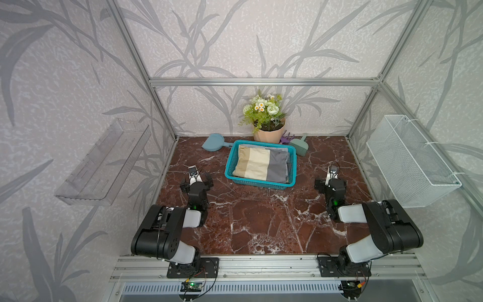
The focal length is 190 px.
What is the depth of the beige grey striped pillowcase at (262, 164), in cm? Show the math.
Physical span ~ 27.8 cm
Endpoints: (236, 161), (288, 166)
Apparent span = sqrt((288 - 236)**2 + (166 - 161)**2) = 52 px
Distance from the camera = focal length * physical span / apparent span = 190 * 27.8 / 52 = 101.6 cm
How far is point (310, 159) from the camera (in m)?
1.11
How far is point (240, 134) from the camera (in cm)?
127.1
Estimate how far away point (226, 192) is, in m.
0.97
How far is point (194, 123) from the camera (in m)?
1.20
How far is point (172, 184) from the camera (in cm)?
99.7
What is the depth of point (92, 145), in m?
0.66
